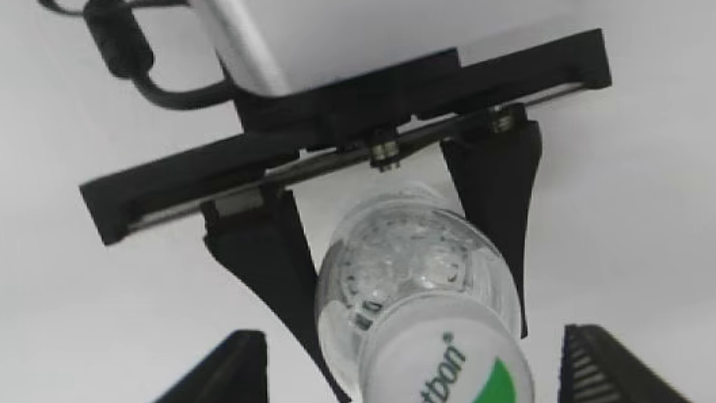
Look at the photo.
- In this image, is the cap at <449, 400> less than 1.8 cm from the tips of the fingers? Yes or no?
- yes
